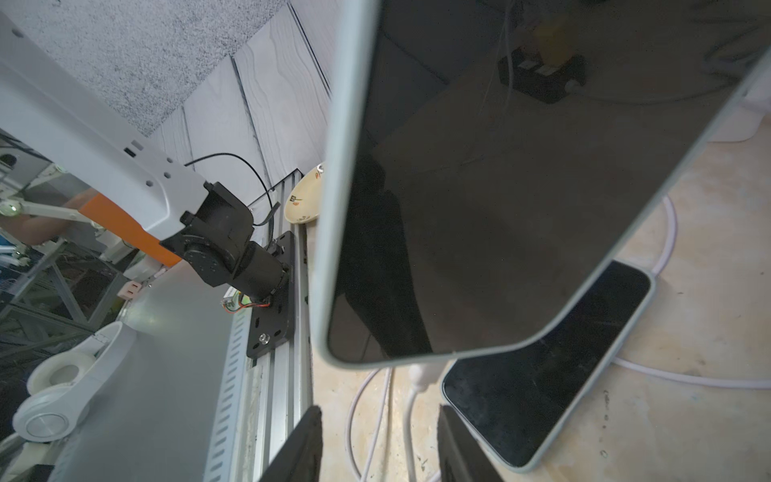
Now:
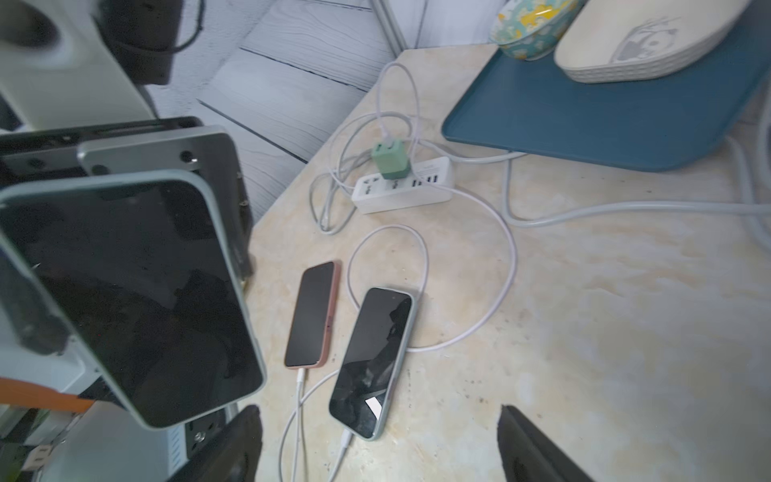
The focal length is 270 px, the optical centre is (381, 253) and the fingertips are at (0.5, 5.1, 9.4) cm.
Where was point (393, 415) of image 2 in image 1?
[562, 450]
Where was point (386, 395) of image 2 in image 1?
[561, 419]
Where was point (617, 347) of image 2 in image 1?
out of view
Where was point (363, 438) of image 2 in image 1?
[502, 463]
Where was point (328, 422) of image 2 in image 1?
[431, 400]
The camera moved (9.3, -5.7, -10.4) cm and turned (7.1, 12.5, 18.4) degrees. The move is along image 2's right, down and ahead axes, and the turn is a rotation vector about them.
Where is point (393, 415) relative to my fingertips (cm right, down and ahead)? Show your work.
Same point in image 1: (562, 450)
Lens distortion: small
With the camera's turn undone = (562, 450) rotated by (-7.1, -12.5, -18.4) degrees = (550, 416)
Parallax in x = 550 - 393 = 157 px
Pixels from centre = 550 - 381 = 169 px
Depth = (focal length × move right - pixels from centre × move ahead) / parallax = (270 × 9.3 - 169 × (-10.4)) / 157 = (2511 - (-1757.6)) / 157 = 4268.6 / 157 = 27.2 cm
Right of the camera ≈ 1.2 cm
Down from the camera ≈ 15.1 cm
From the fingertips = (right, down, depth) - fingertips = (1.2, 15.1, 27.2) - (0.5, 5.1, 9.4) = (0.7, 10.0, 17.8) cm
If I closed now, would that point be between the fingertips? no
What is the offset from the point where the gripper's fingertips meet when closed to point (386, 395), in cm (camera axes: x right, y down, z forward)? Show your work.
Same point in image 1: (561, 419)
Lens distortion: small
With the camera's turn undone = (561, 419) rotated by (-7.1, -12.5, -18.4) degrees = (539, 388)
Parallax in x = 539 - 386 = 153 px
Pixels from centre = 539 - 381 = 158 px
Depth = (focal length × move right - pixels from centre × move ahead) / parallax = (270 × 9.3 - 158 × (-10.4)) / 153 = (2511 - (-1643.2)) / 153 = 4154.2 / 153 = 27.2 cm
Right of the camera ≈ 0.5 cm
Down from the camera ≈ 13.2 cm
From the fingertips = (right, down, depth) - fingertips = (0.5, 13.2, 27.2) - (0.5, 5.1, 9.4) = (0.0, 8.1, 17.8) cm
If I closed now, would that point be between the fingertips? no
